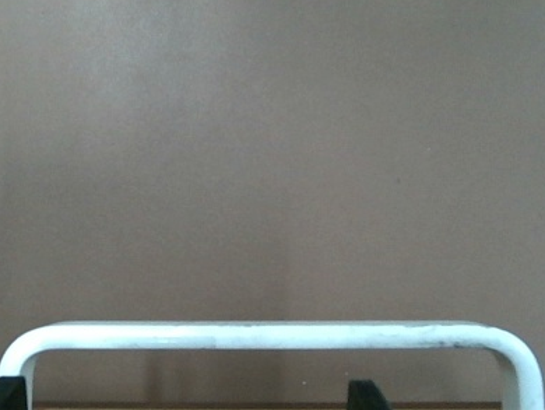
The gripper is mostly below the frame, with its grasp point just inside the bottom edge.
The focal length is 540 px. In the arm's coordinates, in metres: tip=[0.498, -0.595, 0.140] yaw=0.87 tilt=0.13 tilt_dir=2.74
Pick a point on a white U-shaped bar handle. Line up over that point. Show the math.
White U-shaped bar handle: pixel (523, 407)
Spot straight below the gripper: (215, 320)
Gap right in the image ≈ 0.107 m
Gap up in the image ≈ -0.005 m
Image right, in the arm's axes = (cos(yaw), sin(yaw)) = (cos(0.87), sin(0.87)) = (0.645, 0.764)
Image up, in the arm's axes = (-sin(yaw), cos(yaw)) = (-0.764, 0.645)
Move = gap right * image right + gap up * image up = 0.107 * (0.645, 0.764) + (-0.005) * (-0.764, 0.645) = (0.073, 0.079) m
Goal = tip + move = (0.498, -0.595) + (0.073, 0.079) = (0.571, -0.516) m
Distance to move = sqrt(0.073^2 + 0.079^2) = 0.108 m
Lined up before the move (within 0.02 m)? 0.108 >= 0.02, so no
